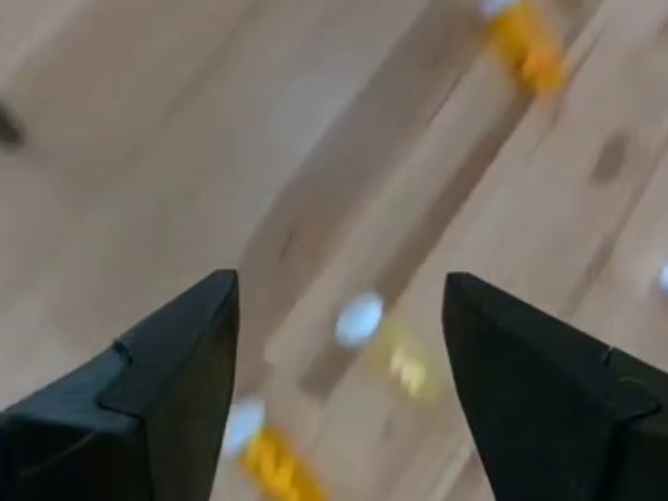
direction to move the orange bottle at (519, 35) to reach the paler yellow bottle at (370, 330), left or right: left
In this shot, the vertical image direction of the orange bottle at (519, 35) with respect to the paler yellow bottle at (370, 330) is up.
